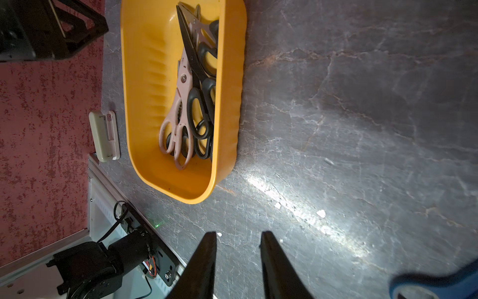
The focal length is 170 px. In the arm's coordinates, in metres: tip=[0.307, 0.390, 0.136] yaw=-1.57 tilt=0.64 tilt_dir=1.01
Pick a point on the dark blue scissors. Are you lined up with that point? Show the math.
Dark blue scissors: at (203, 82)
Spot straight below the gripper: (292, 181)
Offset right in the picture ≈ -0.110 m
Offset up in the picture ≈ 0.109 m
Picture right, in the arm's axes = (cos(yaw), sin(yaw)) = (cos(-1.57), sin(-1.57)) = (0.001, -1.000)
Picture up, in the arm's axes = (-sin(yaw), cos(yaw)) = (1.000, 0.001)
Move = offset right · picture right + offset up · picture up = -0.110 · (0.001, -1.000) + 0.109 · (1.000, 0.001) = (0.109, 0.110) m
Target = tip + move = (0.307, 0.390) + (0.109, 0.110) = (0.416, 0.500) m
Length of the move = √(0.109² + 0.110²) = 0.155 m
Lined up (within 0.02 m)? 0.155 ≥ 0.02, so no
